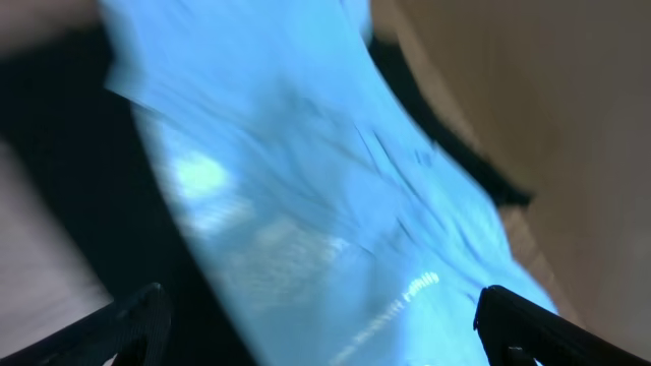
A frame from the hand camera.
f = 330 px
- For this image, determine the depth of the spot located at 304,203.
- 22.1 cm
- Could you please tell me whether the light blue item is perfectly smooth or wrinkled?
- The light blue item is wrinkled.
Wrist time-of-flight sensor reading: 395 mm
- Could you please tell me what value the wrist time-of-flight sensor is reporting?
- The wrist time-of-flight sensor is reporting 395 mm.
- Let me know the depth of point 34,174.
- 17.8 cm
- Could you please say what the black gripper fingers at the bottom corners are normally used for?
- Grasping and holding objects
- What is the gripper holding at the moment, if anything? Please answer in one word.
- Nothing
